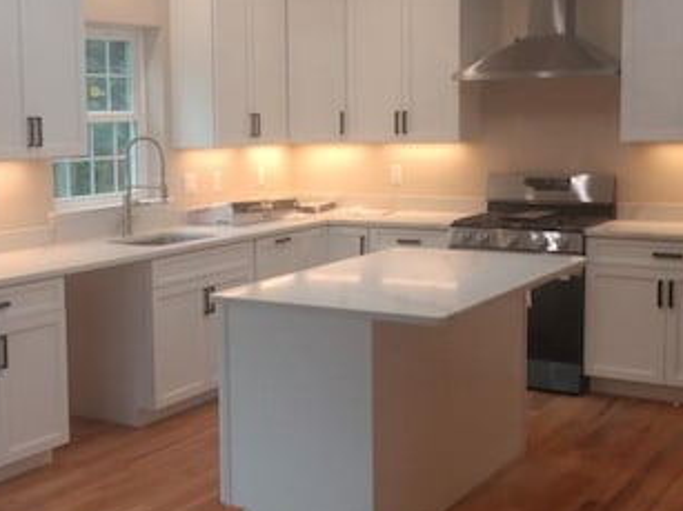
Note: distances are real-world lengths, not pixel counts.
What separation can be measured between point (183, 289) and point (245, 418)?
5.07ft

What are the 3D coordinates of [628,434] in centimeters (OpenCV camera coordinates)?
(131, 82, 515)

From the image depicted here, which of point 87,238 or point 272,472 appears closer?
point 272,472

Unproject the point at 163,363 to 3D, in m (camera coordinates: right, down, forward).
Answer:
(-0.85, 0.52, 5.07)

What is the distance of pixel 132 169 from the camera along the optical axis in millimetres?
5855

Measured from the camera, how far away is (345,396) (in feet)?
11.6

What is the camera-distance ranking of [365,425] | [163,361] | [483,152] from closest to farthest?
1. [365,425]
2. [163,361]
3. [483,152]

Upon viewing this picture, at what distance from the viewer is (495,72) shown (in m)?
6.02

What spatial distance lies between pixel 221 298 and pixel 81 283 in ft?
5.79

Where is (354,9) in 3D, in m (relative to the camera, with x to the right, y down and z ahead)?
(0.08, -1.49, 6.48)

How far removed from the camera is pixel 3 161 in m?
4.62

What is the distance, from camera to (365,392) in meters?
3.51

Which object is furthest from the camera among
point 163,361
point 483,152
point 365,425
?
point 483,152

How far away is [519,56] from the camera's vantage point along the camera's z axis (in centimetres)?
601

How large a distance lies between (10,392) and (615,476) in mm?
2494

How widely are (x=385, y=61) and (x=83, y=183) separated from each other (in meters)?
2.03

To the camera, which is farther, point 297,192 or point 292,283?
point 297,192

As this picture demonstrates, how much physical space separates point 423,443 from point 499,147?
9.88ft

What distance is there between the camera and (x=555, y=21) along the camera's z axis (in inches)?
240

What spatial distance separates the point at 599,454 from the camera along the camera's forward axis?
4838 millimetres

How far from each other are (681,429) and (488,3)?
2.70 meters

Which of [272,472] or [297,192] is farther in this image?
[297,192]

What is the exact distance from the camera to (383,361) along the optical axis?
356cm
